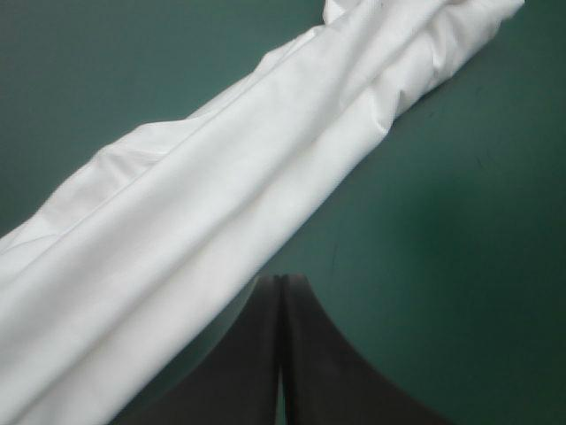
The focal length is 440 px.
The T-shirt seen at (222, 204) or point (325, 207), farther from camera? Point (325, 207)
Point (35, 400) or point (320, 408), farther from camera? Point (35, 400)
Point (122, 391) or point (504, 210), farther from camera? Point (504, 210)
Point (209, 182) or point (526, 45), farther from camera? Point (526, 45)
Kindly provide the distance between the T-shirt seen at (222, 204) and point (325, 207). 8.3 cm
